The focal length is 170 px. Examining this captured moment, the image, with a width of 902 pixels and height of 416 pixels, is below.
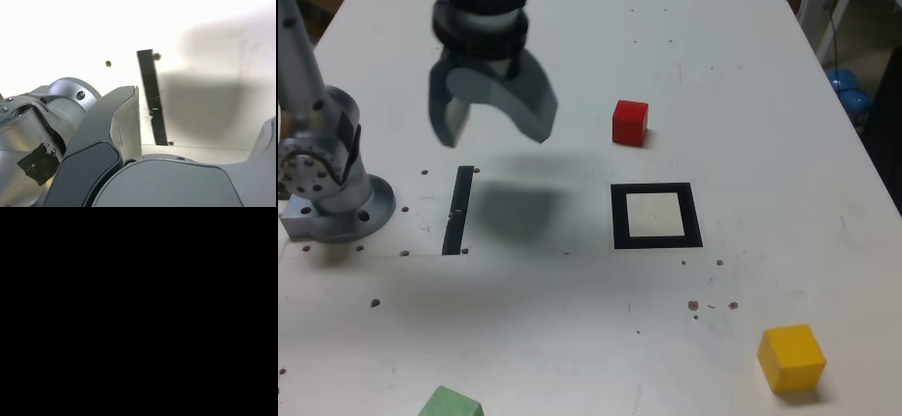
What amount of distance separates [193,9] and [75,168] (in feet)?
0.57

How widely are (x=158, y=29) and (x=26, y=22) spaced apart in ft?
0.58

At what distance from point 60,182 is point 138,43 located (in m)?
0.17

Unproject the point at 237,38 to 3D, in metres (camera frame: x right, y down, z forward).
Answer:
(0.101, -0.065, 0.167)

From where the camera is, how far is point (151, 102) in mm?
233

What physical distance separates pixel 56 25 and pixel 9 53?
10.7 centimetres

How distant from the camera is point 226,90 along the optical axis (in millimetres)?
196

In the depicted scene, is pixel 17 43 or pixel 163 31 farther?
pixel 17 43

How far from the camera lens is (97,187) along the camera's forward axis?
0.06 metres

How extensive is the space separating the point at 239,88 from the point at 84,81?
202 millimetres

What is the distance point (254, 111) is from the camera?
0.656ft

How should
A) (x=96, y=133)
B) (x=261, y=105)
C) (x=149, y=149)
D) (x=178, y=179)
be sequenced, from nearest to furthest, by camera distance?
(x=178, y=179) → (x=96, y=133) → (x=261, y=105) → (x=149, y=149)

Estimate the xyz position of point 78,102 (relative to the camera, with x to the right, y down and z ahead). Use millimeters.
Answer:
(-83, -1, 239)

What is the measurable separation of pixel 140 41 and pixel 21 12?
162mm

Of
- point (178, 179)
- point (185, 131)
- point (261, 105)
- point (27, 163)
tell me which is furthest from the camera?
point (185, 131)

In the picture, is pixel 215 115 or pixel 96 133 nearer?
pixel 96 133

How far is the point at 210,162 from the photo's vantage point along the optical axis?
260mm

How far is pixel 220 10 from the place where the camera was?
15.9cm

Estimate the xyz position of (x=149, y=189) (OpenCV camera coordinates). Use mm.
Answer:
(4, 27, 53)

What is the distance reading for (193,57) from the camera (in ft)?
0.62

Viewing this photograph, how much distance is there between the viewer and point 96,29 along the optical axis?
0.659ft

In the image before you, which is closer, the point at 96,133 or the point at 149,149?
the point at 96,133

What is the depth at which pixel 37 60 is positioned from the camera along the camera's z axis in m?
0.25
